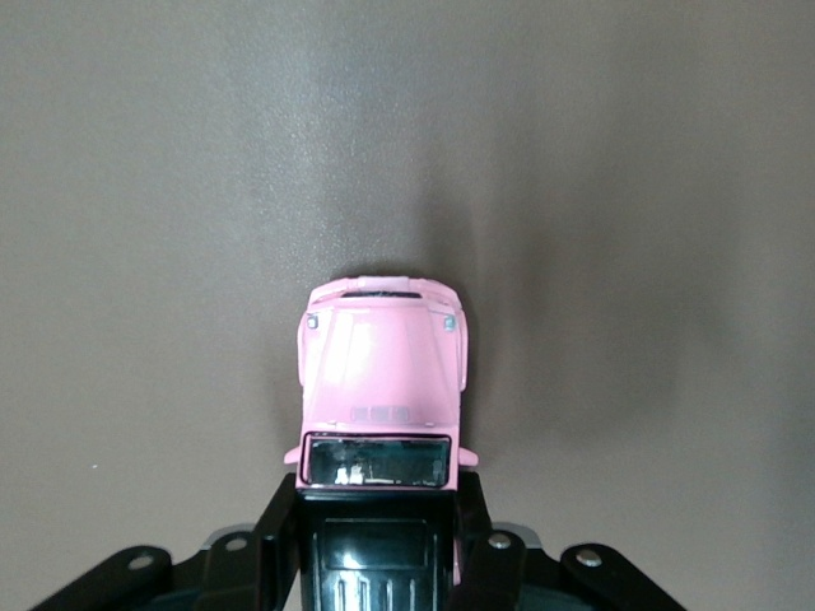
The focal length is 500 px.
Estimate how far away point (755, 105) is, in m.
0.149
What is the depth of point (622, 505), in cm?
18.2
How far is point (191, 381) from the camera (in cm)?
17.6
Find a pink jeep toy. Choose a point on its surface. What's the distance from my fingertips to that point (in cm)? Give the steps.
Where the fingertips would meet: pixel (380, 497), depth ≈ 16.4 cm
Pink jeep toy: pixel (380, 340), depth ≈ 13.7 cm
Ahead = object depth − fingertip depth = 13.7 − 16.4 = -2.7 cm
Right of the fingertips ≈ 0.2 cm
Down from the fingertips ≈ -5.4 cm
Total distance = √(ahead² + right² + down²) = √((-2.7)² + 0.2² + (-5.4)²) = 6.0 cm
